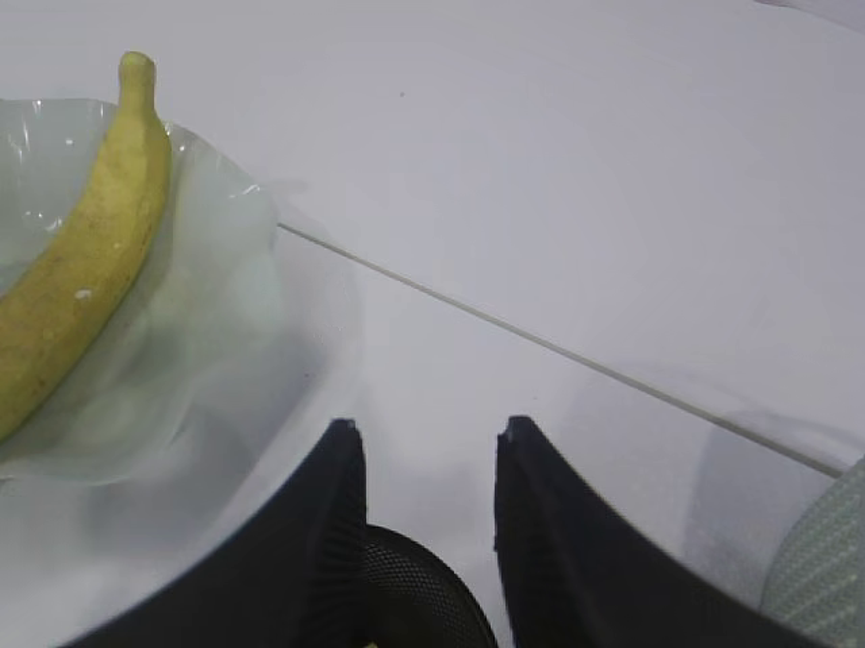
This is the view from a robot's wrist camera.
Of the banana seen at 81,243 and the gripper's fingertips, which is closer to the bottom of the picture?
The gripper's fingertips
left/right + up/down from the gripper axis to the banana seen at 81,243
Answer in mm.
Left by 159 millimetres / down by 33 millimetres
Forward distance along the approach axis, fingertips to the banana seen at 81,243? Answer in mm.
200 millimetres
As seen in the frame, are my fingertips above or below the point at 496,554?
Above
